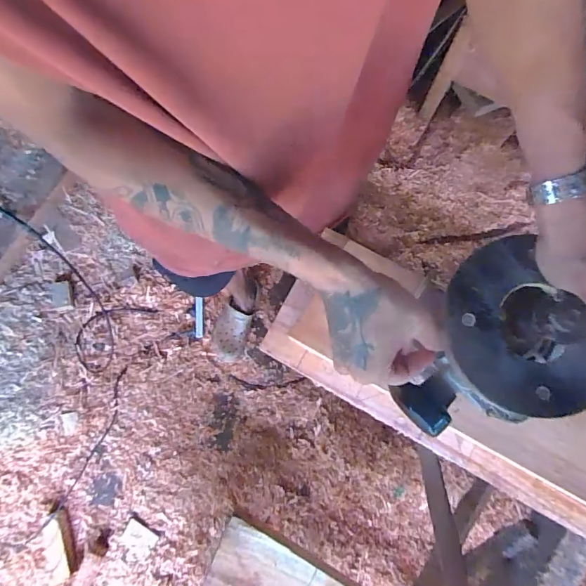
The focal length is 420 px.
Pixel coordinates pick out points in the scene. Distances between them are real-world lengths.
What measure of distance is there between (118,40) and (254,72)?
88mm

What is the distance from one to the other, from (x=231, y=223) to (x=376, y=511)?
117.9cm

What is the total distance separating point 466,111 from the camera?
1.612 metres

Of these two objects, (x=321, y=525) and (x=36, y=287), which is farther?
(x=36, y=287)

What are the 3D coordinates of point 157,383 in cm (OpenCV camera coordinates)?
(-44.8, 30.0, 137.2)

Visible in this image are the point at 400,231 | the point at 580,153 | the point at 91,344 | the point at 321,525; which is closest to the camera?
the point at 580,153

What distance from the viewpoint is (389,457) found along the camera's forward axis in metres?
1.258

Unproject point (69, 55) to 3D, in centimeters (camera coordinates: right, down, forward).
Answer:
(-10.4, -11.1, 19.5)

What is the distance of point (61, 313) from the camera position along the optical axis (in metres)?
1.346

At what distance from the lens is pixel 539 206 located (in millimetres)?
348

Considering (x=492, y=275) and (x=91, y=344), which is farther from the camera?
(x=91, y=344)

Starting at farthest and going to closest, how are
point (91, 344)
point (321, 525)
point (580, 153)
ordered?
1. point (91, 344)
2. point (321, 525)
3. point (580, 153)

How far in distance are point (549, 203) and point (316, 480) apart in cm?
111.2

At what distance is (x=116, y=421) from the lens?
134.8 centimetres

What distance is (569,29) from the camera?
0.985 feet

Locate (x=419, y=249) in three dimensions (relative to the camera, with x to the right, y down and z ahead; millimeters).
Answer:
(460, -159, 1512)

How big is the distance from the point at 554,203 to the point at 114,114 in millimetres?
349

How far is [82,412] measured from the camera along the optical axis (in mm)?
1327

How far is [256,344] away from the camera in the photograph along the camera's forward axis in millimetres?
1424

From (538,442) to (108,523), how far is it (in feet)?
4.161

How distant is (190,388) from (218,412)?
0.411ft

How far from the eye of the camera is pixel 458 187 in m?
1.583
